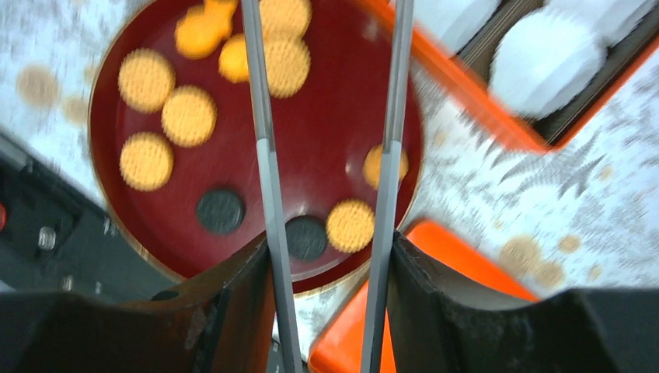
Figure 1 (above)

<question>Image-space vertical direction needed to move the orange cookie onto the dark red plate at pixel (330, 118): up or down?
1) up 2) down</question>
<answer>1) up</answer>
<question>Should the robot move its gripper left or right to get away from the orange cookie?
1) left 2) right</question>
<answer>1) left</answer>
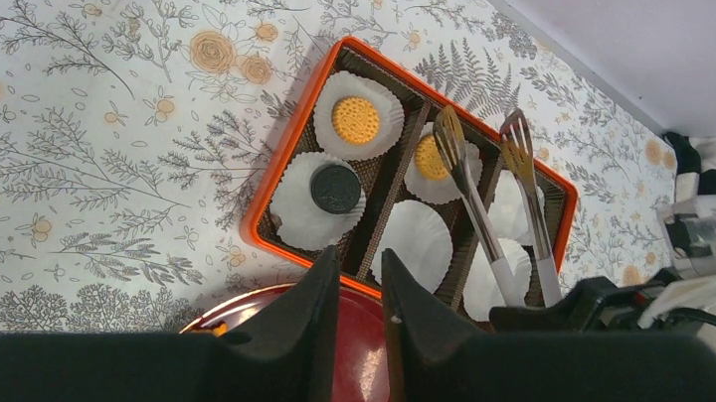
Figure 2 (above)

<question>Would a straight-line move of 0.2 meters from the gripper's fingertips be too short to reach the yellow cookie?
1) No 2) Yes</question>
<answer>2) Yes</answer>
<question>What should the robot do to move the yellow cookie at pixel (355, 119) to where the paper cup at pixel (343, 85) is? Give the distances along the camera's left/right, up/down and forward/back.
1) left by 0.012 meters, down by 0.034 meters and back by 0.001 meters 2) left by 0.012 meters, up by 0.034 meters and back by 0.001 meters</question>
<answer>2) left by 0.012 meters, up by 0.034 meters and back by 0.001 meters</answer>
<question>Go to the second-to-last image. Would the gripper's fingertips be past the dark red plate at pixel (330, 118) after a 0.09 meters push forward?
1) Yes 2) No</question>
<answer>2) No</answer>
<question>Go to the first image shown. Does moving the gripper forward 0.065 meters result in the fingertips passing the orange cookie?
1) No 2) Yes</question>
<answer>1) No</answer>
